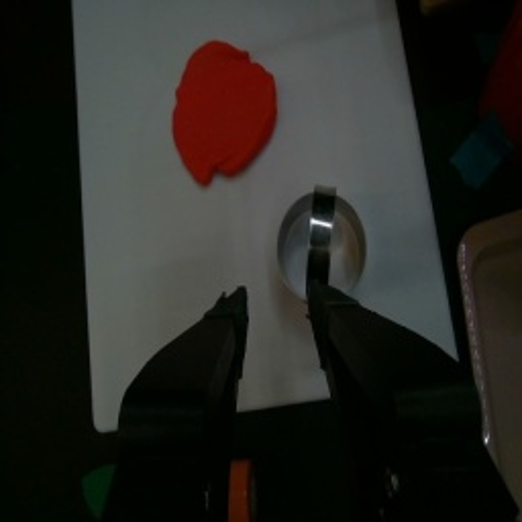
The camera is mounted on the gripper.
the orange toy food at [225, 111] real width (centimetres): 7.6
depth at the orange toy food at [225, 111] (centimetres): 23.8
